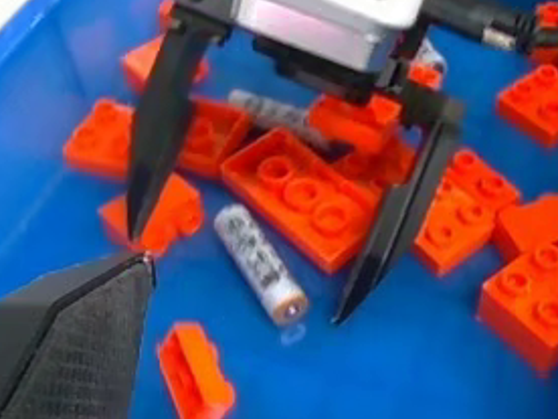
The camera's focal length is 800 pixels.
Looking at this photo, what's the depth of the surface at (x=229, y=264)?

Depth: 11.0 in.

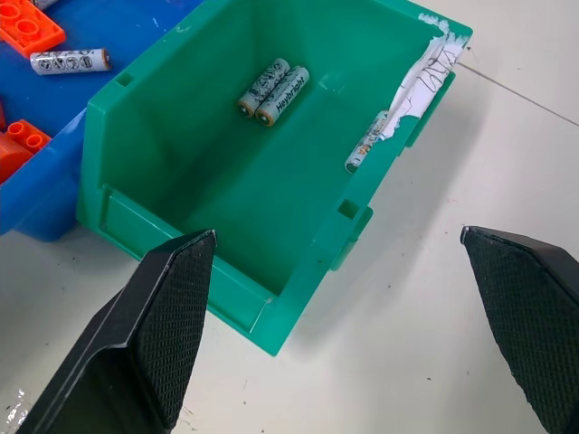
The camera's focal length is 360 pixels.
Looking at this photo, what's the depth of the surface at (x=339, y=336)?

Depth: 7.9 in.

